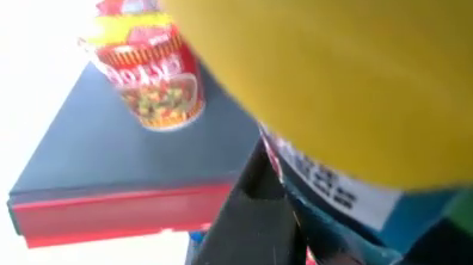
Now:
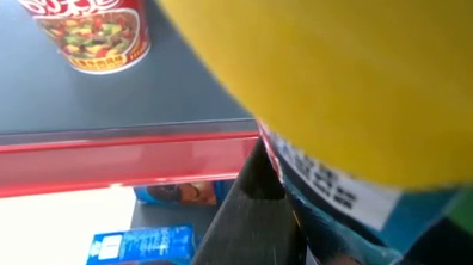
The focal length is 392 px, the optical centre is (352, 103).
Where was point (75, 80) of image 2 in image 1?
[144, 137]
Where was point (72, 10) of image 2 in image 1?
[144, 79]
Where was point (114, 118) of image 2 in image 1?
[175, 170]
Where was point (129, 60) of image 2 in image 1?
[188, 117]
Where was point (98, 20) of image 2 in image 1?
[164, 87]
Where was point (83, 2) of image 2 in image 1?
[152, 73]
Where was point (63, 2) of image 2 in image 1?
[138, 74]
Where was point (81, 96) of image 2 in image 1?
[148, 150]
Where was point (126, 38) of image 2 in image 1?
[185, 99]
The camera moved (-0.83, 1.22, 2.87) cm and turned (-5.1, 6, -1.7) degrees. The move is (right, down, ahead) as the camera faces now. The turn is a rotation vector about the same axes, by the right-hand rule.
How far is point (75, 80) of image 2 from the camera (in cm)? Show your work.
Match in image 1: (144, 137)
Lens distortion: small
Without the rotation = (144, 137) rotated by (5.1, -6, 1.7) degrees = (88, 96)
Shift in y = 96 - 80 = 16 px
Pixels from centre = 96 - 103 = -7 px
Depth = (focal length * move down - pixels from centre * move ahead) / shift = (392 * 1.22 - (-7) * 2.87) / 16 = (478.24 - (-20.09)) / 16 = 498.33 / 16 = 31.1 cm
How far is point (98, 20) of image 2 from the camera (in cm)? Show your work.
Match in image 1: (164, 87)
Lens distortion: small
Without the rotation = (164, 87) rotated by (5.1, -6, 1.7) degrees = (110, 43)
Shift in y = 43 - 20 = 23 px
Pixels from centre = 43 - 103 = -60 px
Depth = (focal length * move down - pixels from centre * move ahead) / shift = (392 * 1.22 - (-60) * 2.87) / 23 = (478.24 - (-172.2)) / 23 = 650.44 / 23 = 28.3 cm
